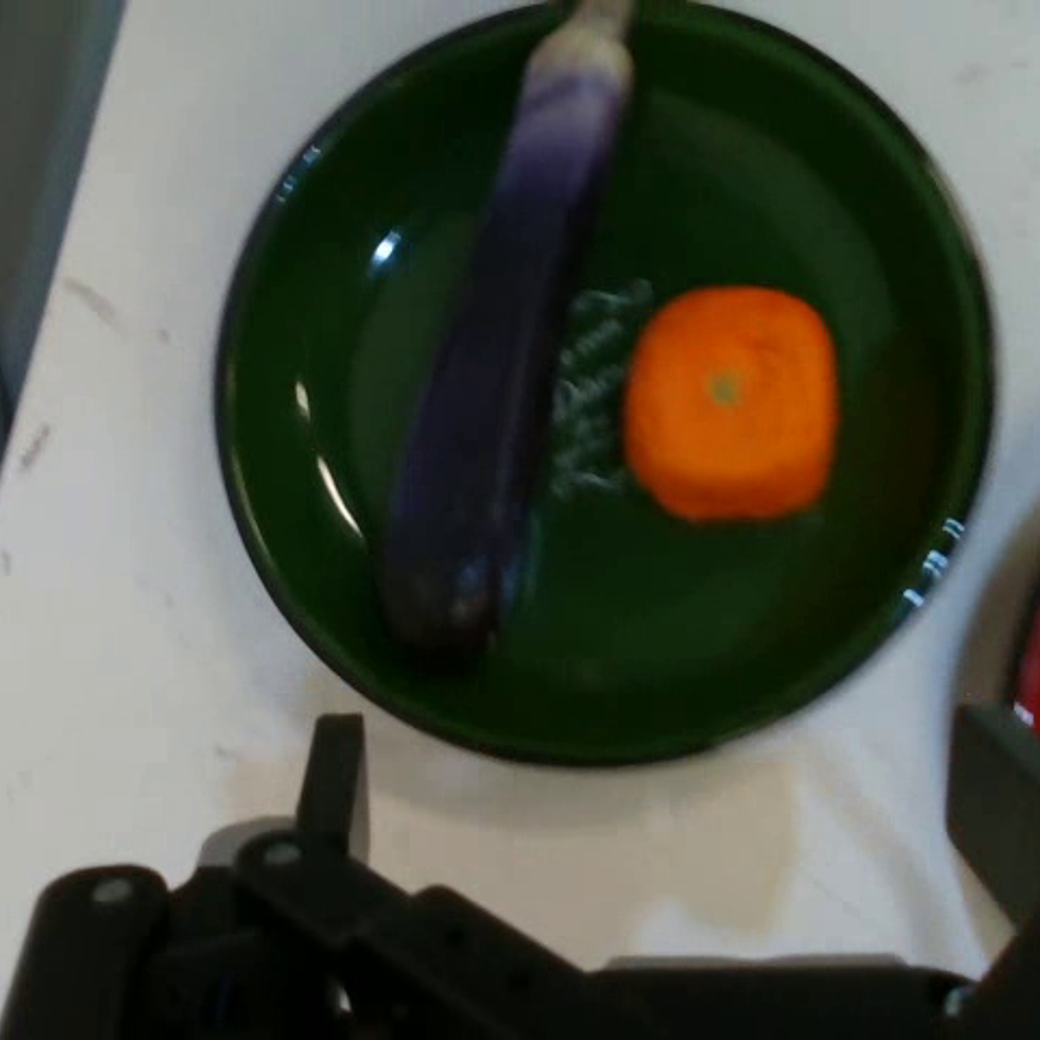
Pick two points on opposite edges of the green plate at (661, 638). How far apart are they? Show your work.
True span: about 22.0 cm
Edge pixels: (218, 398), (991, 370)
Apparent span = sqrt((991 - 218)^2 + (398 - 370)^2) = 774 px
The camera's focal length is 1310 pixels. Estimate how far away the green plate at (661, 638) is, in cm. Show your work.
Depth = focal length * true span / apparent span = 1310 * 22.0 / 774 = 37.2 cm
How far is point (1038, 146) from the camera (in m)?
0.382
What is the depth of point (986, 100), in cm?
38.7
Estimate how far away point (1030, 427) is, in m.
0.373
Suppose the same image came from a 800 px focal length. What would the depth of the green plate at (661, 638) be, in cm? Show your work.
Depth = focal length * true span / apparent span = 800 * 22.0 / 774 = 22.7 cm
